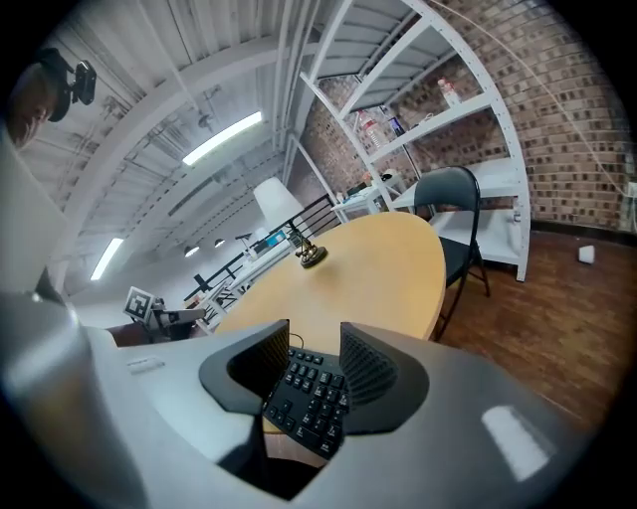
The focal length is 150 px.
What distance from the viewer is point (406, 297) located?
23.1 cm

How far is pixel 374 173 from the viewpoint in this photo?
3.653ft

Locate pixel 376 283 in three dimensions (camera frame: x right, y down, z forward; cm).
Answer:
(13.0, 7.4, 30.8)

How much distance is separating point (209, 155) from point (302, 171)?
8.270 feet

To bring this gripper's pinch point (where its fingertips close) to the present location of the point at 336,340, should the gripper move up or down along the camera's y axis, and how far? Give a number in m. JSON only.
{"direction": "down", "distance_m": 0.108}

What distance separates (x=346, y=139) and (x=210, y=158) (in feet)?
8.55

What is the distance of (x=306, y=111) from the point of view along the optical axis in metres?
2.11

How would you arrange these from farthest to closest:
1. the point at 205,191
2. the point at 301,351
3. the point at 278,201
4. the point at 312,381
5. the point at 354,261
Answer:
the point at 205,191 > the point at 278,201 > the point at 354,261 > the point at 301,351 > the point at 312,381

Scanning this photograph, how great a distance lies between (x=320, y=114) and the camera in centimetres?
192.6

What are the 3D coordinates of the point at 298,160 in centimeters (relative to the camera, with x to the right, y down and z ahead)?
(-52.0, -250.4, 383.3)

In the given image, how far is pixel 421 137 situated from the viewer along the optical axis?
1.06 meters

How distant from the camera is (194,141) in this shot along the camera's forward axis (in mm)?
1745

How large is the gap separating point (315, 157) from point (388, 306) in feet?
11.49

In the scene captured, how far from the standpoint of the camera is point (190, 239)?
3.92 meters

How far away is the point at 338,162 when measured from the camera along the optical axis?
246.3cm

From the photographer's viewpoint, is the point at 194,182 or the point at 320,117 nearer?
the point at 320,117

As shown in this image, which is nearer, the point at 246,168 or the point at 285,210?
the point at 285,210

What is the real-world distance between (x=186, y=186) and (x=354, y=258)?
3.60 metres

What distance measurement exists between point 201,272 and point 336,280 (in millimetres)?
5184

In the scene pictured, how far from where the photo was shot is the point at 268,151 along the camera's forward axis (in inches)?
135.33

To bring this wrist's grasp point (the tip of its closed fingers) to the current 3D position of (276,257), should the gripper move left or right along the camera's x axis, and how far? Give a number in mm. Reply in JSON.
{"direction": "left", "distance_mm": 411}

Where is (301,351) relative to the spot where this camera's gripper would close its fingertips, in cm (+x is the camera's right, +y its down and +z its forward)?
(-2.0, 12.6, 12.7)

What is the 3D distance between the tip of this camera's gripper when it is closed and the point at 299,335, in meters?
0.24

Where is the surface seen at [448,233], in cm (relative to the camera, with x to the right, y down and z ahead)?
(112.8, -14.3, 104.2)

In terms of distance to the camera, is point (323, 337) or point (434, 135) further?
point (434, 135)

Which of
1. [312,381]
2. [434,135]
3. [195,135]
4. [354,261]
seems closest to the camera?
[312,381]

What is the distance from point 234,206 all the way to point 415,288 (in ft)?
16.65
